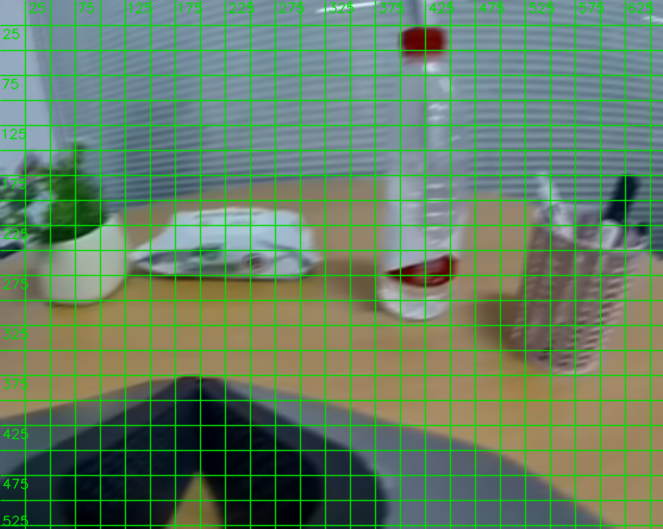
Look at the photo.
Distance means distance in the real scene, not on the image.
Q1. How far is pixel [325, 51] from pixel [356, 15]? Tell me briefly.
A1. Straight line: 0.107m.

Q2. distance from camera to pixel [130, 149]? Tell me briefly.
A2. Roughly 0.734m.

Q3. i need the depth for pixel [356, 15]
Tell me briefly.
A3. Looks like 0.613m.

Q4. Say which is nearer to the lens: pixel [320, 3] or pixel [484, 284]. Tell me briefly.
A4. The closer one is pixel [484, 284].

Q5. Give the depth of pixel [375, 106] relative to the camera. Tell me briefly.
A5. 0.712m, roughly.

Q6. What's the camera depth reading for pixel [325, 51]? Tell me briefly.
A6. Around 0.649m.

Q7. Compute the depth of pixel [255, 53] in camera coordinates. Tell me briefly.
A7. 0.640m.

